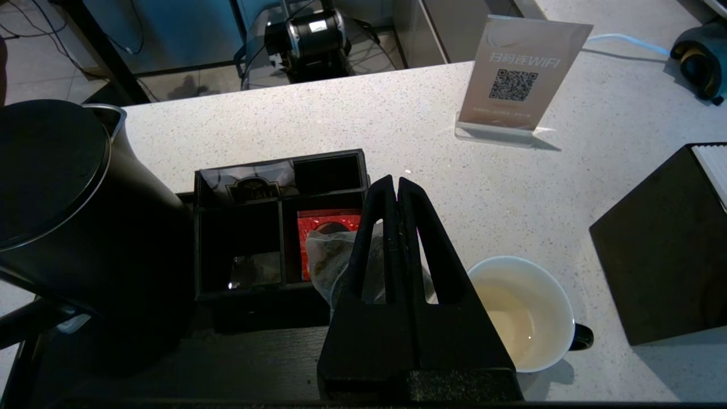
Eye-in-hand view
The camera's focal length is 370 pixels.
| nearer item, the kettle at x=62, y=209 vs the surface at x=559, y=194 | The kettle at x=62, y=209. |
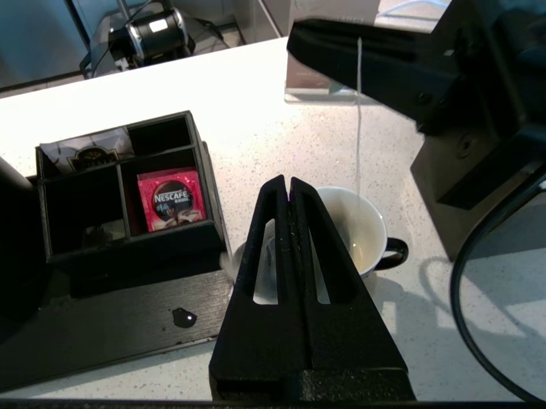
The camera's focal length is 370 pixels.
| nearer item, the surface at x=1, y=28 vs the surface at x=123, y=337 | The surface at x=123, y=337. |
